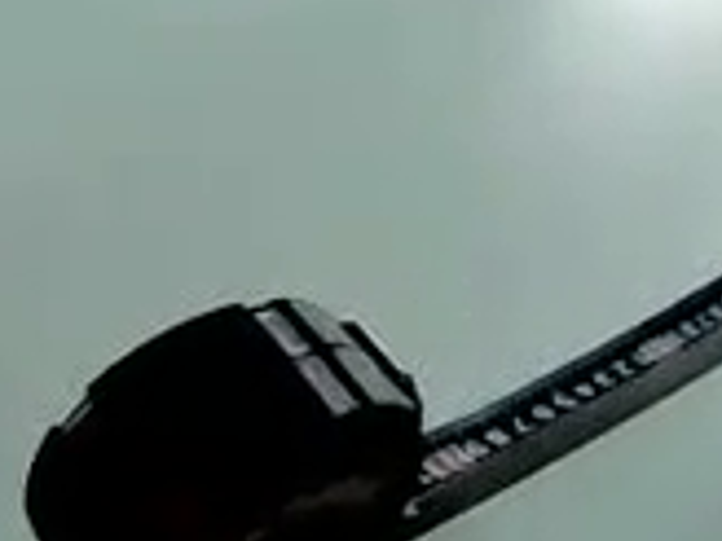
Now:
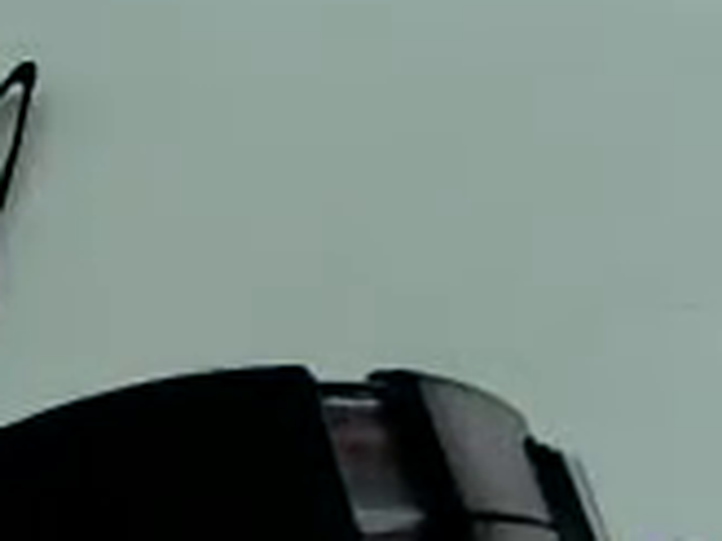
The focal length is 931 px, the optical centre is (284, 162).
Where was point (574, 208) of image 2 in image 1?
[339, 232]
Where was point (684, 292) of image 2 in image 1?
[426, 272]
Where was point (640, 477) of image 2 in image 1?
hidden
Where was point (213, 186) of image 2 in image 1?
[96, 261]
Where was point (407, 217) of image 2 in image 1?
[229, 258]
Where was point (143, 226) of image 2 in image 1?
[58, 295]
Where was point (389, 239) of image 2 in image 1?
[222, 274]
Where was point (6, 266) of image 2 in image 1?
out of view
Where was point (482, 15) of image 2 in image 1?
[242, 108]
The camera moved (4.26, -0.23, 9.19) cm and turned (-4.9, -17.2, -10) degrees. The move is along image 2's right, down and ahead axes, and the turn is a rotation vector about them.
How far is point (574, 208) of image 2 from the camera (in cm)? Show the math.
Same point in image 1: (339, 232)
Lens distortion: too large to triangulate
Depth by eye ≈ 21.8 cm
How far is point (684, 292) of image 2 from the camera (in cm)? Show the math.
Same point in image 1: (426, 272)
Lens distortion: too large to triangulate
Depth by eye ≈ 20.3 cm
